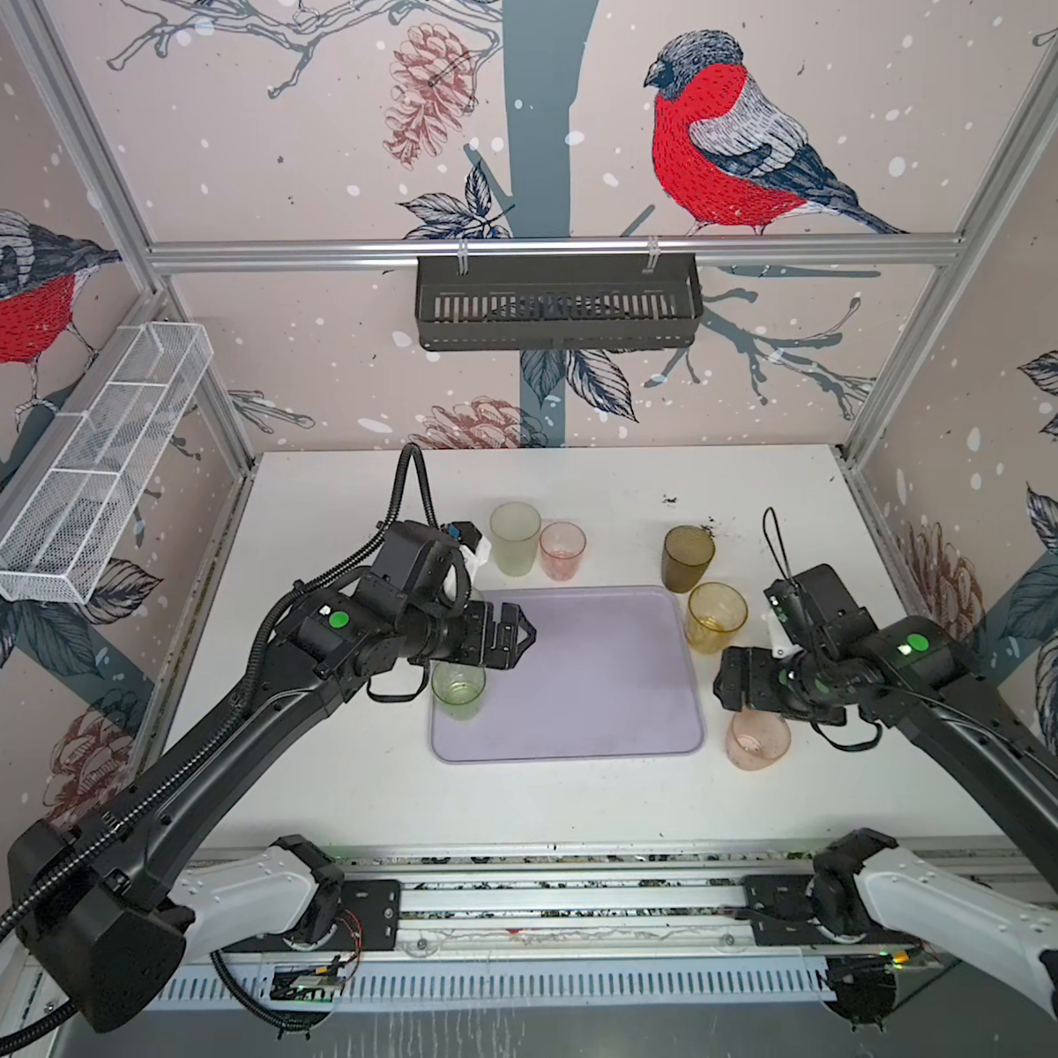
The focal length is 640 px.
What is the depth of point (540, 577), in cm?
104.2
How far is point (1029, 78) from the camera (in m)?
0.79
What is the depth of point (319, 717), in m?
0.49
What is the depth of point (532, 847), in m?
0.82
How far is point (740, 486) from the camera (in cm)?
119.6
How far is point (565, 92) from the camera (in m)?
0.82
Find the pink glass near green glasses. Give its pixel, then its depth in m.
(562, 544), 1.057 m
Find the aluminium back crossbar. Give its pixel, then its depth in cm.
(430, 253), 93.8 cm
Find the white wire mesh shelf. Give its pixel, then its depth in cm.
(48, 554), 70.3 cm
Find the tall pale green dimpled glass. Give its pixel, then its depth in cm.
(514, 526), 98.6 cm
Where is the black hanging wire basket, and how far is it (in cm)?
(464, 303), 95.2 cm
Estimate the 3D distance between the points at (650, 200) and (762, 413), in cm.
47.4
